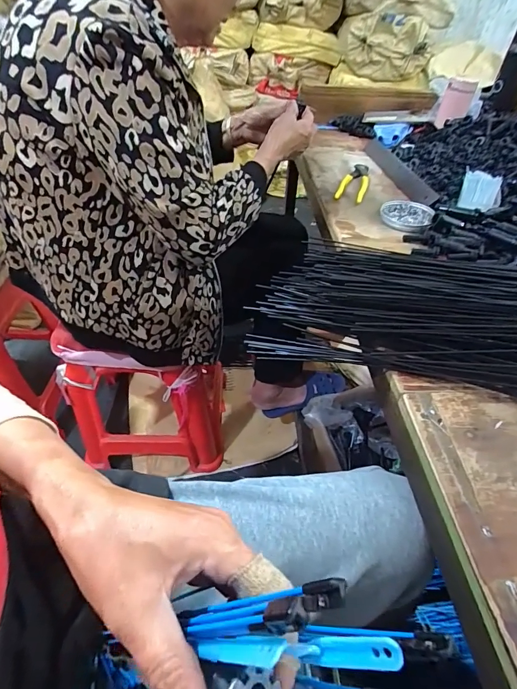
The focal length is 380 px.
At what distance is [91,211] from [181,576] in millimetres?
555

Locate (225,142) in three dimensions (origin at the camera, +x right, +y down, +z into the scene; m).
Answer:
(-0.073, -0.449, 0.832)

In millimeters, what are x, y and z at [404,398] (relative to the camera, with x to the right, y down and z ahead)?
(145, 54, 373)

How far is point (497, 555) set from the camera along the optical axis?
0.891 feet

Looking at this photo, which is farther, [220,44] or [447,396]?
[220,44]

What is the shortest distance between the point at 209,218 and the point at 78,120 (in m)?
0.204

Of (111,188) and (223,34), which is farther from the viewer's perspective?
(223,34)

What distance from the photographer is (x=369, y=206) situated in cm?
68.2

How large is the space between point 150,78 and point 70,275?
0.331 m

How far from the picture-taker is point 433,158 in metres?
0.766

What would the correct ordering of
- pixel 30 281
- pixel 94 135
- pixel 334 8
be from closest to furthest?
pixel 94 135 < pixel 30 281 < pixel 334 8

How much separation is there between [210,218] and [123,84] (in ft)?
0.626

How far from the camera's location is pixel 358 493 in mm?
347

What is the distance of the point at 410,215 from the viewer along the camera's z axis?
63.4 centimetres

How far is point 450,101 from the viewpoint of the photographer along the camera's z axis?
88.4 cm

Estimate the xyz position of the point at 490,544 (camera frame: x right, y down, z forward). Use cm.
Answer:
(17.1, 14.8, 27.7)

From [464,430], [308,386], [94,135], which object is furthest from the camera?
[308,386]

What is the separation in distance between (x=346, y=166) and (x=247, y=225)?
1.033 ft

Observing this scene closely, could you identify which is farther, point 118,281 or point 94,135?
point 118,281

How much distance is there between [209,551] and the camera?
0.610 ft

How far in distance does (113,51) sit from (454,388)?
54.2 cm

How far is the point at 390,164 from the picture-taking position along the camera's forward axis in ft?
2.557

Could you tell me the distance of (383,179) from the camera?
75.9cm
